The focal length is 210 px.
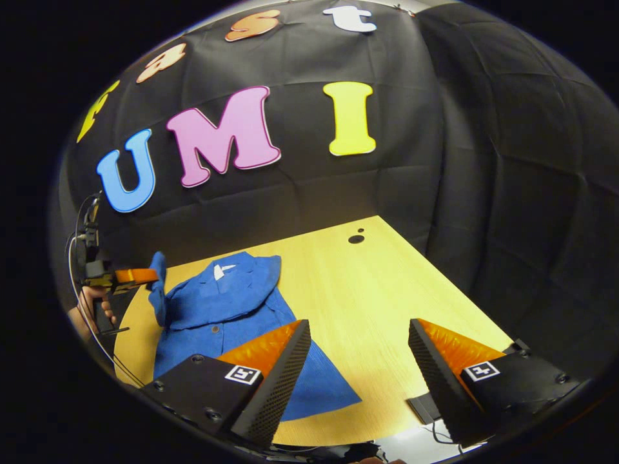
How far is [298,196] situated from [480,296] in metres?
0.92

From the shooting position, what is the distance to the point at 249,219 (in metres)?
0.75

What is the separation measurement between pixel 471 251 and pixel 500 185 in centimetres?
36.3

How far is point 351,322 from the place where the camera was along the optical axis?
0.38 meters

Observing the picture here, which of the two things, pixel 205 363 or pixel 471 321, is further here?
pixel 471 321

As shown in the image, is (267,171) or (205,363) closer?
(205,363)

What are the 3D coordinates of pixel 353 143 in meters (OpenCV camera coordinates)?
(0.138, -0.350, 0.646)

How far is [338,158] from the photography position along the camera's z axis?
26.45 inches

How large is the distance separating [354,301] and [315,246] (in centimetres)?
31.3

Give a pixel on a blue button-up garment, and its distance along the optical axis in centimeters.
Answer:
(224, 310), 47.3 centimeters

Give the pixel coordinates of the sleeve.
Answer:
(158, 296)

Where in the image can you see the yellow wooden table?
(372,290)

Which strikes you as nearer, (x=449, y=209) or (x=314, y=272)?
(x=314, y=272)

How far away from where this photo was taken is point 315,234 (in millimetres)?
796

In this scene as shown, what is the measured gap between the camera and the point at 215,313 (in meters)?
0.47

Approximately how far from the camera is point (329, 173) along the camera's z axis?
0.70 metres

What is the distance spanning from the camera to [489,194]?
54.7 centimetres

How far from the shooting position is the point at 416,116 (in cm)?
60.7

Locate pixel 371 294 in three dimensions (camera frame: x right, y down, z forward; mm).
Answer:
(138, 163, 441)

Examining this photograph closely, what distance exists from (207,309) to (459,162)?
106.2 cm
